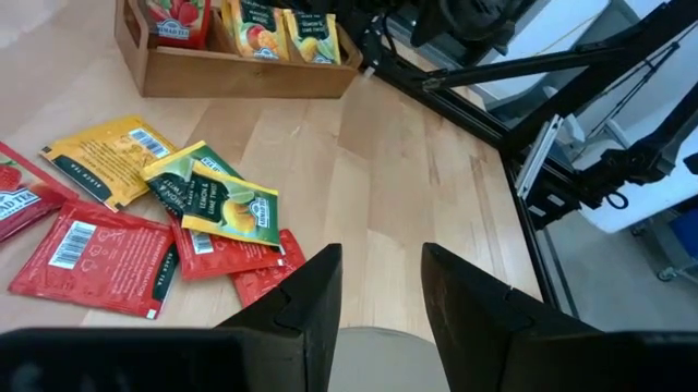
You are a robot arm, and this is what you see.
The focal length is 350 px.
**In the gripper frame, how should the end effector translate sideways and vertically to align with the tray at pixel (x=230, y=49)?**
Left by 13.2 cm / up by 7.7 cm.

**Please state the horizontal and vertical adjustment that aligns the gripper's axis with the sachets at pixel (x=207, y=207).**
Left by 12.0 cm / down by 4.0 cm.

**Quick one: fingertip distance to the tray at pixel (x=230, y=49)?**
32.1 cm.

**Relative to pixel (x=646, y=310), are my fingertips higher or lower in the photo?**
Higher.

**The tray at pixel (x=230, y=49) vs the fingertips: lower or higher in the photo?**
Higher.

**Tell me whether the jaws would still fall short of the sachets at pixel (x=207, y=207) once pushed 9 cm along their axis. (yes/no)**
Yes.

